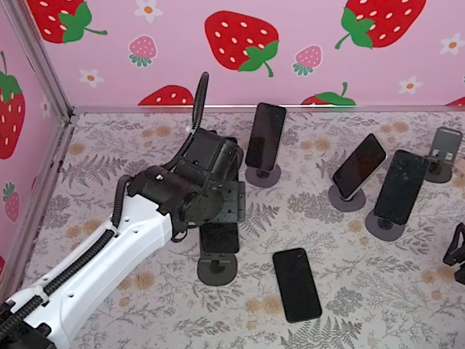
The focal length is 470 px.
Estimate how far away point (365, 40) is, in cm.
111.8
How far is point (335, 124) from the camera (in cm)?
120.9
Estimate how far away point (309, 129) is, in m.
1.201
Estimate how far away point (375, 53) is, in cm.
114.9
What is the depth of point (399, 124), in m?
1.210
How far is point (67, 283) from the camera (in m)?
0.457
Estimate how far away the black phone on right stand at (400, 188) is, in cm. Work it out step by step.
Real size ≈ 15.2 cm
Opposite edges: (388, 223), (412, 152)
Size in pixels = √((412 − 388)² + (223 − 152)²) = 75 px
Distance = focal length × real size / size in pixels = 470 × 15.2 / 75 = 95.3 cm
